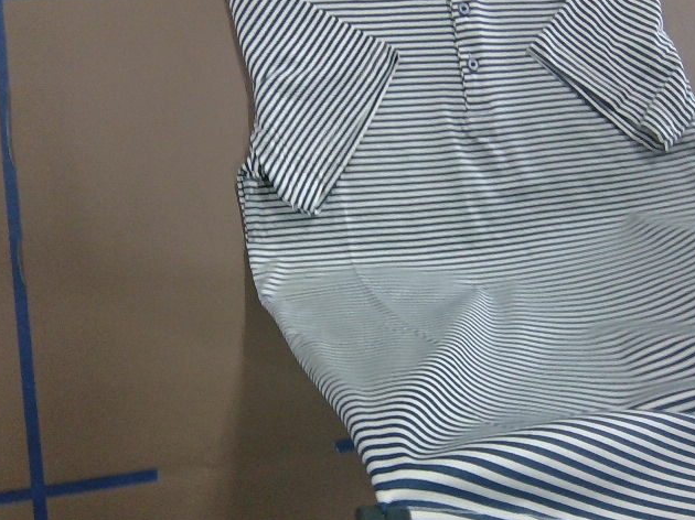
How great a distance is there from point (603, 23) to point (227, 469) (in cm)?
55.1

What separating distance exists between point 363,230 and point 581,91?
25.9cm

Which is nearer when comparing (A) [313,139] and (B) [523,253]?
(A) [313,139]

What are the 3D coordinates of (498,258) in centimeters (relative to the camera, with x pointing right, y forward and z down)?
(14.0, 47.9, -0.2)

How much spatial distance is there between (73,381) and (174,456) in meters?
0.102

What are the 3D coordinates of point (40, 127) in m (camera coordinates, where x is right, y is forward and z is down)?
(-0.250, 0.416, -0.108)

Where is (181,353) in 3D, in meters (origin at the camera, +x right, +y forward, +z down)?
(-0.139, 0.429, 0.078)

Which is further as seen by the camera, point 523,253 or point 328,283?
point 523,253

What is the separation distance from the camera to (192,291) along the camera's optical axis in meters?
0.433

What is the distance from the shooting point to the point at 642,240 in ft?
1.624

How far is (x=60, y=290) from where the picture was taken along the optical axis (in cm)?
41.5

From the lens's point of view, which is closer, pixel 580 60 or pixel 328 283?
pixel 328 283

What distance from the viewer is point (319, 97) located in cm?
45.9

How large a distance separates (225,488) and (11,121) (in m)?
0.345

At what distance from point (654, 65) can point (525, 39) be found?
0.132 metres

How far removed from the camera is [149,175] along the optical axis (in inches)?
16.96

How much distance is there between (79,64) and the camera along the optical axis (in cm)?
42.5

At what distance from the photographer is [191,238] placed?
17.11 inches

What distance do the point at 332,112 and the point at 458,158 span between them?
12.4 centimetres

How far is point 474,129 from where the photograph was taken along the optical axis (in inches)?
18.98

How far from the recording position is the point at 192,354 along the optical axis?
0.431 meters
